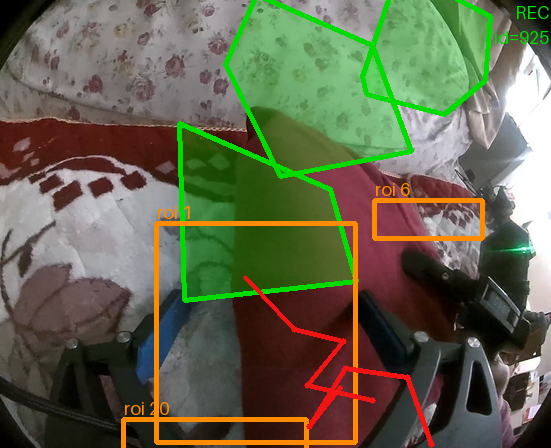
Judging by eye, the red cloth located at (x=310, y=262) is 4.0 inches from the camera.
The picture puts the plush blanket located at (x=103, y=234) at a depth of 4.3 inches.
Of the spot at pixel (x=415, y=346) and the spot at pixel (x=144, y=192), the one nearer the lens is the spot at pixel (x=415, y=346).
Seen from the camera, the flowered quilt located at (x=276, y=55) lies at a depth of 8.4 inches.
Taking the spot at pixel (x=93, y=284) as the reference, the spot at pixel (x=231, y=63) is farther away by 4.4 inches.
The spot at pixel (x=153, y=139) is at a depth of 7.6 inches.
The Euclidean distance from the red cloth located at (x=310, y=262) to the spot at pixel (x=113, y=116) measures 11.4 inches.
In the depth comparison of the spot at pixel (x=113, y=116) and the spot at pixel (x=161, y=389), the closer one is the spot at pixel (x=161, y=389).
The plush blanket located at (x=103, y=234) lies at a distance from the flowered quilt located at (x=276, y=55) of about 11.2 inches.
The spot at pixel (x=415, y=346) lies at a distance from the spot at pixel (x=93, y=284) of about 6.5 inches.
